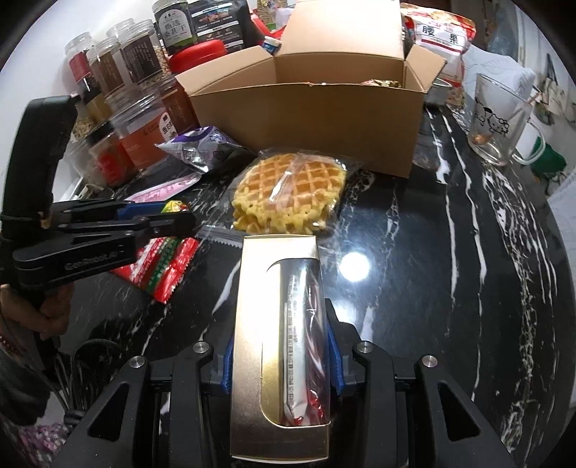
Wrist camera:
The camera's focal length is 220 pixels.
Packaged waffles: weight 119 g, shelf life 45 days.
Give me the depth of the cardboard box at [306, 119]. (in inches)
=> 7in.
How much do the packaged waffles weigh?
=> The packaged waffles weigh 119 g.
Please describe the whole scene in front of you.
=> A black surface with white marble-like veins is crowded with food items, including waffles in clear wrapping and a few shiny snack packets. An open cardboard box stands behind them, with jars to its left and a clear glass mug to its right. A black gripper reaches in from the bottom around a shiny gold and silver item, and a hand grips a black handle on the left.
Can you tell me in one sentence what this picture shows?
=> A black marble-patterned surface holds an open cardboard box, wrapped waffles, snack packets and jars, with a black gripper in the foreground and a hand holding a black handle on the left.
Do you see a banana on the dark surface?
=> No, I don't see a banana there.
From the camera's point of view, is the gold box at [252, 346] or the point at [450, 288] farther away?
=> The point at [450, 288].
